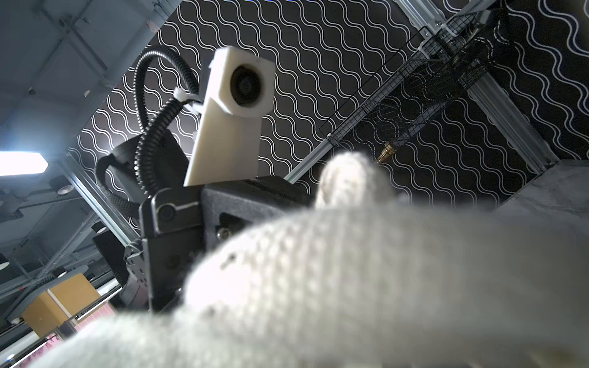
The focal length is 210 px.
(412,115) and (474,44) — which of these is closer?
(474,44)

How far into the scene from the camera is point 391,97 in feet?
1.823

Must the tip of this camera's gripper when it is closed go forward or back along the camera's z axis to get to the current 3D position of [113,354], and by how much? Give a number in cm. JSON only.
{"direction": "back", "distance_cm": 4.2}

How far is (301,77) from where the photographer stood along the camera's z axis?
57.0 cm

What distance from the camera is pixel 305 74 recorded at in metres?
0.568

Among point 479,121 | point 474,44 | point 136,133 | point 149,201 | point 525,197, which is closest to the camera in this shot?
point 149,201

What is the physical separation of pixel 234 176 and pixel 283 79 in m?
0.509

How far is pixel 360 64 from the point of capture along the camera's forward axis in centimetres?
55.2

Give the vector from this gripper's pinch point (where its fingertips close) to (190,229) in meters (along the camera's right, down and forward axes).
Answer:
(-0.049, -0.025, 0.015)

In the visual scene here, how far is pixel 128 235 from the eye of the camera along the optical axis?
0.647m

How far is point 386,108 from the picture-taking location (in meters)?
0.561

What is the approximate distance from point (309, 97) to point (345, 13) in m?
0.218

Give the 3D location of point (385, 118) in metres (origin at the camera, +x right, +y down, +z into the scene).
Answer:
(0.276, -0.155, 0.565)

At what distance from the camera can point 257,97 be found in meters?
0.124

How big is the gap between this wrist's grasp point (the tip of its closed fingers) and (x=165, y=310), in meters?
0.063

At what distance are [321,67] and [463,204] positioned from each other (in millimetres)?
533

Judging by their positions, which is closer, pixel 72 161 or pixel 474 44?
pixel 474 44

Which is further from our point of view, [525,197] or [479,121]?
[479,121]

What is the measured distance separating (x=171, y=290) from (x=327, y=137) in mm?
499

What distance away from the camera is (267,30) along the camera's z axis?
22.08 inches

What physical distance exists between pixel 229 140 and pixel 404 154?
583 mm

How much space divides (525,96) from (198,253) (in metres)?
0.734

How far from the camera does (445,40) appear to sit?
488 mm

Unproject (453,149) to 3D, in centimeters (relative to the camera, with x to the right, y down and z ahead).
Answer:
(46.2, -7.4, 56.2)

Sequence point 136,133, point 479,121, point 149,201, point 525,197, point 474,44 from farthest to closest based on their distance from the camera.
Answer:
point 136,133
point 479,121
point 525,197
point 474,44
point 149,201

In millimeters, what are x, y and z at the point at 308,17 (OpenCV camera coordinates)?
(63, -404, 550)

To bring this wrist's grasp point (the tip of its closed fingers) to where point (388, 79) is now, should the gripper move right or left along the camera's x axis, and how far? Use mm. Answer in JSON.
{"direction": "right", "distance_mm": 266}
